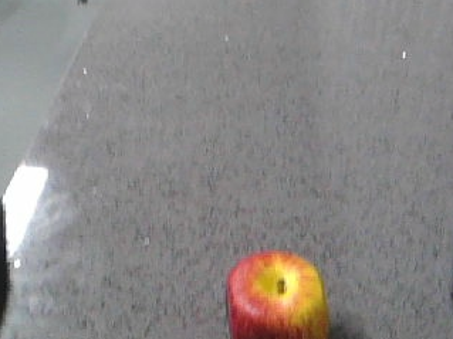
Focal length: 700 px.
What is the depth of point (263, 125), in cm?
72.2
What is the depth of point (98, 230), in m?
0.576
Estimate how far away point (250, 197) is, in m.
0.617
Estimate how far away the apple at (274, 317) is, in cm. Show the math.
Physical size ≈ 6.2 cm
Endpoints: (227, 317), (328, 317)
Size in pixels = 328 − 227 = 101 px
Distance from the camera = focal length × physical size / size in pixels = 700 × 6.2 / 101 = 43.0 cm
